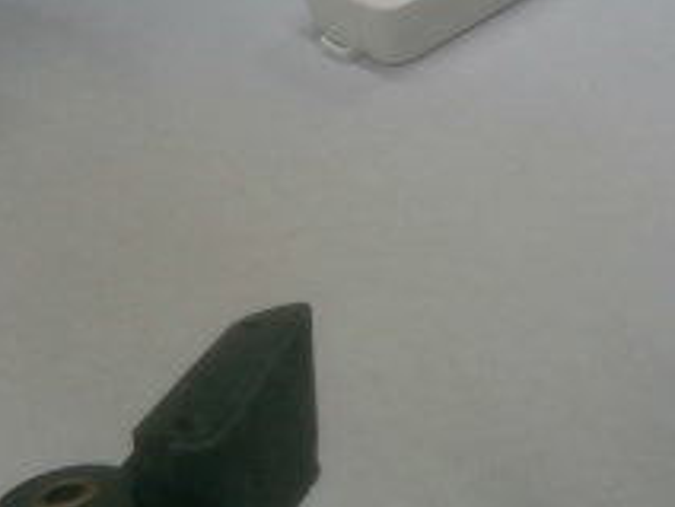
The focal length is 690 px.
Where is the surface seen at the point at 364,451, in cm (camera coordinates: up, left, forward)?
(-5.5, -0.8, 19.1)

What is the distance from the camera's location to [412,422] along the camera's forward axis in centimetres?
19.4

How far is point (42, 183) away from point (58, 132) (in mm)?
34

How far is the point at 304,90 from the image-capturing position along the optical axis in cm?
31.8

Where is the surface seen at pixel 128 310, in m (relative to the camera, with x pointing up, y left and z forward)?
(-0.020, 0.068, 0.246)

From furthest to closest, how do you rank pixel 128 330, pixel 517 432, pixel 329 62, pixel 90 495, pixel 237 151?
1. pixel 329 62
2. pixel 237 151
3. pixel 128 330
4. pixel 517 432
5. pixel 90 495

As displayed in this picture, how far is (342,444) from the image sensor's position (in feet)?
0.64

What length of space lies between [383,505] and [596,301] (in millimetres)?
92

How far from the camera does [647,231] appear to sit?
0.22 metres

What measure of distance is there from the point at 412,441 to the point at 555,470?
40 millimetres

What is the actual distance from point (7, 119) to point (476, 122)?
20.9 cm

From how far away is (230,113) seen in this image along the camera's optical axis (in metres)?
0.32

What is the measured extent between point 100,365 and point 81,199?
0.282 ft

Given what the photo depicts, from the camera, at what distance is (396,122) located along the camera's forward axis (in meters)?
0.29

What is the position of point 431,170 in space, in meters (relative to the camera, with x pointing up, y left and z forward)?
(0.032, -0.037, 0.266)

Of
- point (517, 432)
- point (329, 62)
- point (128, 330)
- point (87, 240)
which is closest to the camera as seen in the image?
point (517, 432)

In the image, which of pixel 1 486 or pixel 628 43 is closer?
pixel 1 486

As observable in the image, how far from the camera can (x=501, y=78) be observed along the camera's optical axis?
0.30 meters

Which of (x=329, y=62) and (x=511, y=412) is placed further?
(x=329, y=62)

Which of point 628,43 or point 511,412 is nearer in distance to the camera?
point 511,412

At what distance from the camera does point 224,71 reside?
1.116 feet

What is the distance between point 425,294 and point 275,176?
0.286 feet

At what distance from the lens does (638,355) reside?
0.19 meters
